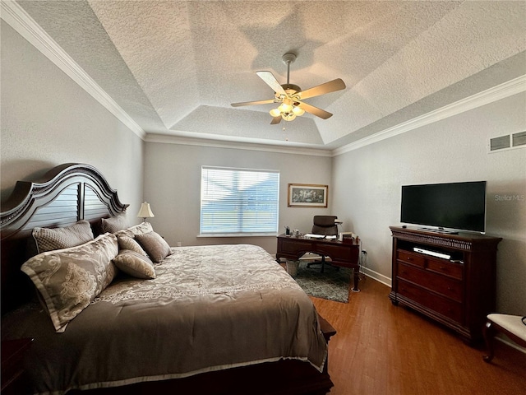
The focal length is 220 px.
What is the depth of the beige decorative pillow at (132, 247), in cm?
204.3
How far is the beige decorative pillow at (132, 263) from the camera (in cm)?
177.9
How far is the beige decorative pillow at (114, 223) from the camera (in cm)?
245.7
